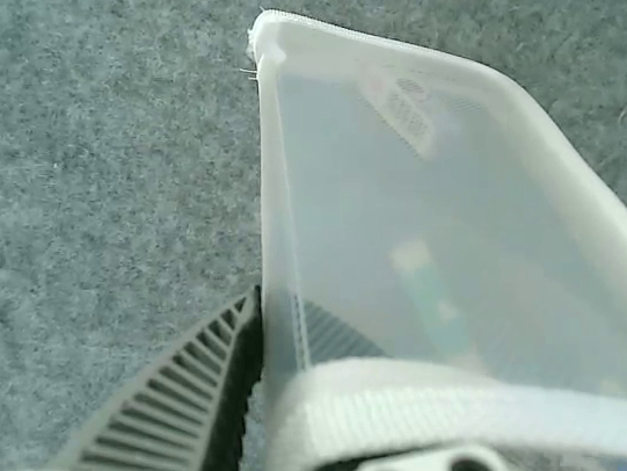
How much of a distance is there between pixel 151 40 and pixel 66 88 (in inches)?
1.64

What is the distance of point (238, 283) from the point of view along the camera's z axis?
239mm

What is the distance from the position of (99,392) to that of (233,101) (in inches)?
5.63

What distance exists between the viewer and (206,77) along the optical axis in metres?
0.235

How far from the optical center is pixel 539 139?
25.3 centimetres

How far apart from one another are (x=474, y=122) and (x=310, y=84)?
0.080 metres

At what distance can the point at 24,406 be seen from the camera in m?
0.230

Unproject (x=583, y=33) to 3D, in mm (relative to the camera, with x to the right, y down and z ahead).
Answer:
(130, -97, 253)

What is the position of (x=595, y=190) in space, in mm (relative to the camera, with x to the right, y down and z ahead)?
(137, -22, 254)

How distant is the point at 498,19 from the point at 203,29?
0.451ft

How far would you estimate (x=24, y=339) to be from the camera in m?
0.229

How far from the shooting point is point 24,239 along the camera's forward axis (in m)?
0.228

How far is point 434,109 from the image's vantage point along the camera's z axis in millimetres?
246

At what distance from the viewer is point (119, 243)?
233 mm
